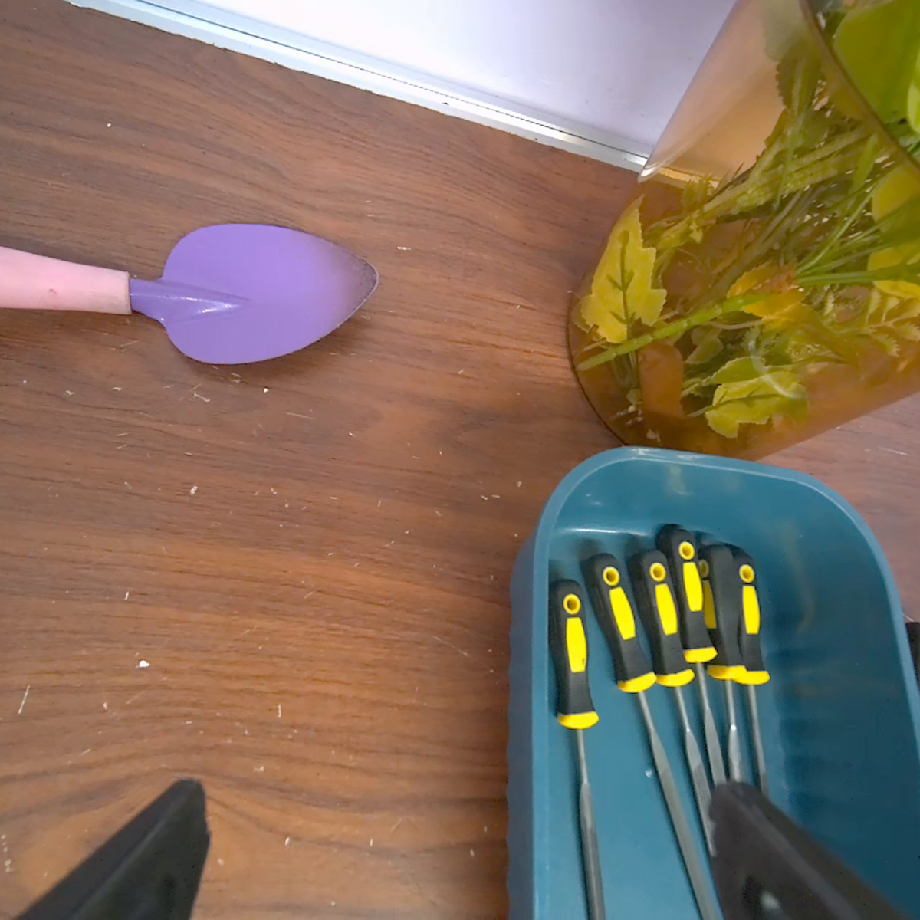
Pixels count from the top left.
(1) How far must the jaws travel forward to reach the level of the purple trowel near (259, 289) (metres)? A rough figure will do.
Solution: Looks like 0.21 metres.
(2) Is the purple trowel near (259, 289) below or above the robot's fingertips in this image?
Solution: In the image, the purple trowel near (259, 289) is above the robot's fingertips.
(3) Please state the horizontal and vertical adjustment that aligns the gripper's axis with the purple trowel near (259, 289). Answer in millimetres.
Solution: In the gripper's own frame, pointing the fingers straight at the purple trowel near (259, 289) calls for a shift of 97 millimetres to the left and 58 millimetres up.
